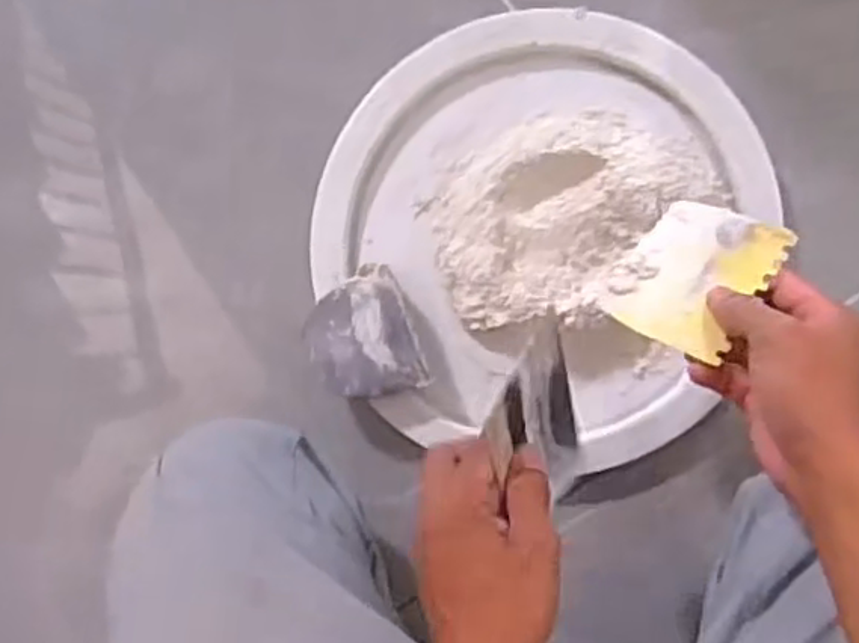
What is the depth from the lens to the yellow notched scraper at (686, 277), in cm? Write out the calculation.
Edges: (733, 211), (650, 340)
Real size parallel to the image plane: about 8.8 cm
Apparent size = sqrt((733 - 650)^2 + (340 - 211)^2) = 153 px
Focal length: about 930 px
Distance from the camera = focal length * real size / apparent size = 930 * 8.8 / 153 = 53.5 cm
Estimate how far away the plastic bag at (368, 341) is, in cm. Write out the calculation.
Edges: (363, 266), (408, 391)
Real size parallel to the image plane: about 8.9 cm
Apparent size = sqrt((408 - 363)^2 + (391 - 266)^2) = 133 px
Distance from the camera = focal length * real size / apparent size = 930 * 8.9 / 133 = 62.2 cm
